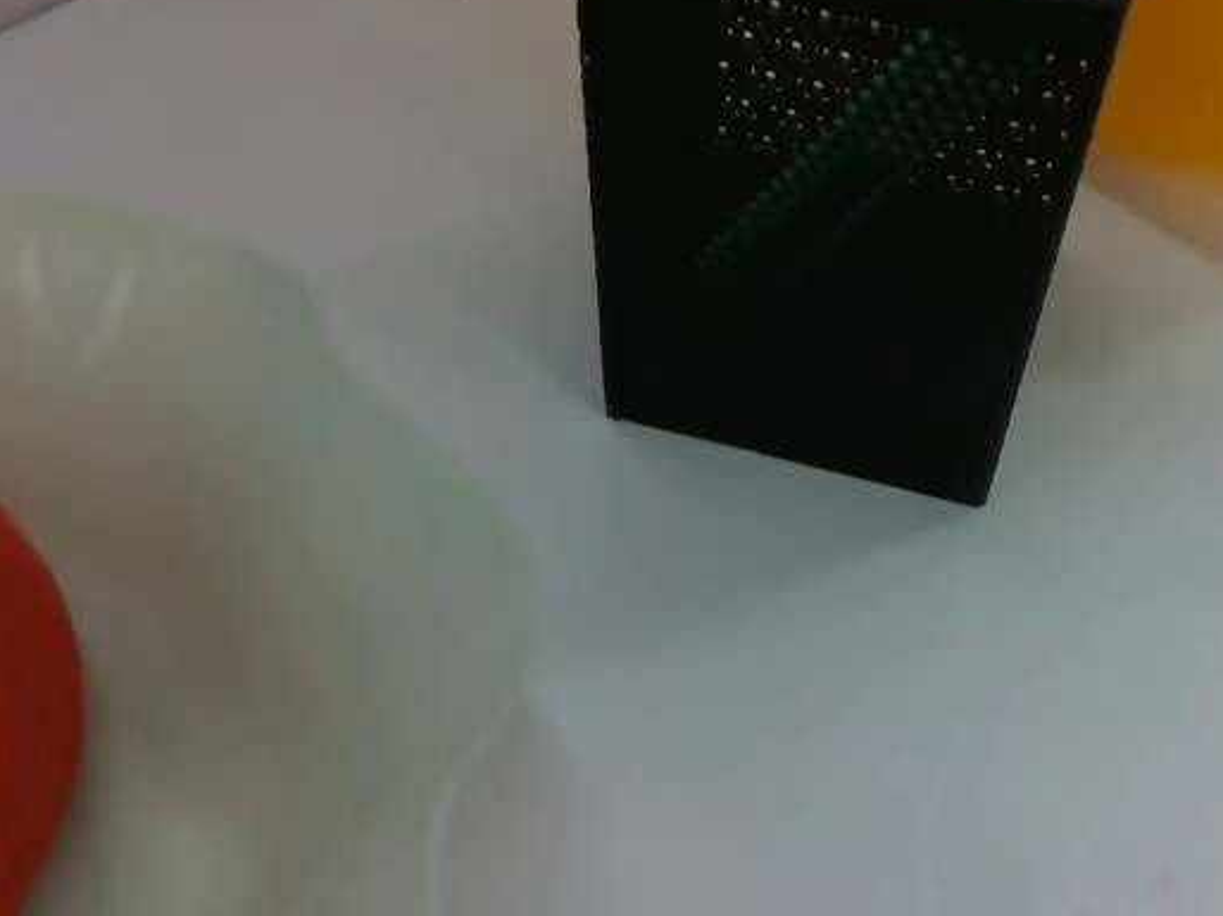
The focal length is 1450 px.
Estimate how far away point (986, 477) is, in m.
0.247
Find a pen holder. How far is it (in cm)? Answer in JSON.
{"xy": [838, 136], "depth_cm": 19.8}
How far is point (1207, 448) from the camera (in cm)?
26.4
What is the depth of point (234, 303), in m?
0.277
